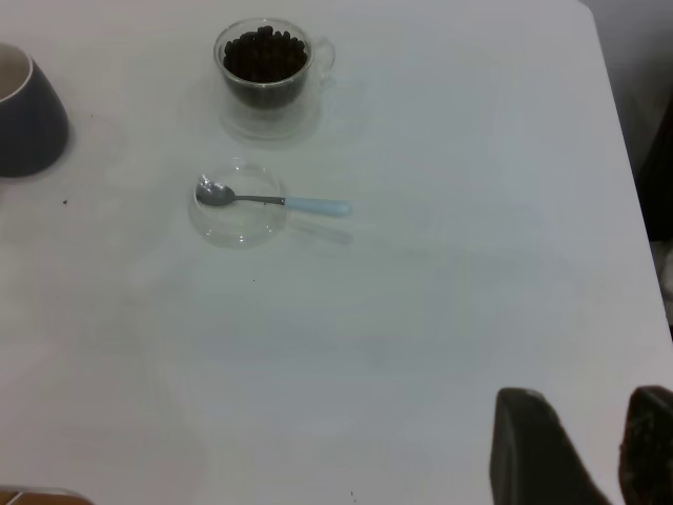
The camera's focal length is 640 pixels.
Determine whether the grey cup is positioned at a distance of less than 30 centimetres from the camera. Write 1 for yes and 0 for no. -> 0
